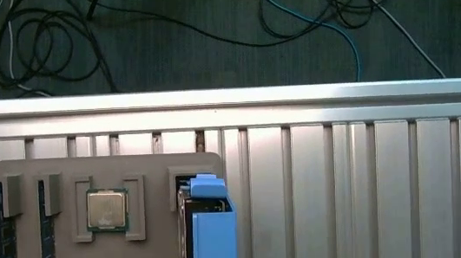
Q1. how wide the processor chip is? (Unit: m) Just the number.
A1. 0.035

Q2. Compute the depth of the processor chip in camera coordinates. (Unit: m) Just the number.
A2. 0.300

